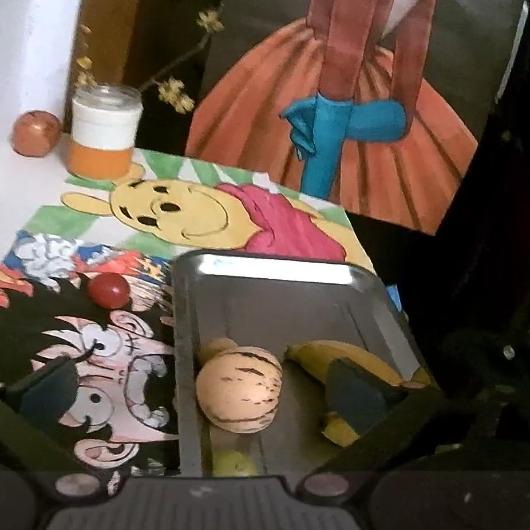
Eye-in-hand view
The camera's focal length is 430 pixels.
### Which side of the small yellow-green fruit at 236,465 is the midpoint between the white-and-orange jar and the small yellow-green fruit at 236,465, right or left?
left

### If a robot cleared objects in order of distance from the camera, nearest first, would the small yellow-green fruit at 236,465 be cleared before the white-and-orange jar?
yes

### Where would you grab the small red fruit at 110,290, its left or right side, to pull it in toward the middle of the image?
right

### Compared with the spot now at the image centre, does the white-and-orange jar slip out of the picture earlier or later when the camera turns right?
earlier

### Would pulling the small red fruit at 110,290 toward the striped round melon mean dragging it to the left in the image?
no

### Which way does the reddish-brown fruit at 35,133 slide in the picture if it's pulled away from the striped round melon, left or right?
left

